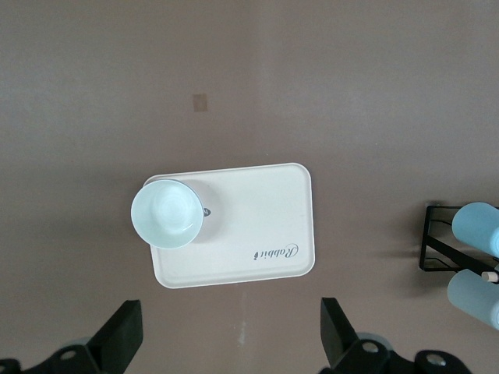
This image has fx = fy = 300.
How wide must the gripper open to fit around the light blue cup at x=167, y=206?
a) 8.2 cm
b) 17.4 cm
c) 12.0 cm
c

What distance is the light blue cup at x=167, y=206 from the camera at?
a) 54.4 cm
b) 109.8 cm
a

